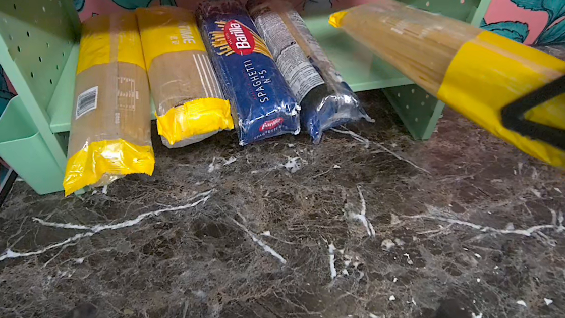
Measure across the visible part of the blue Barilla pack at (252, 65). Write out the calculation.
Physical size ≈ 6.3 cm
Edges: (218, 78), (272, 59)
Size in pixels = √((272 − 218)² + (78 − 59)²) = 57 px
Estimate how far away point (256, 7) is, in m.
0.508
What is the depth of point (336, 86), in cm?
35.1
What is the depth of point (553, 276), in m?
0.372
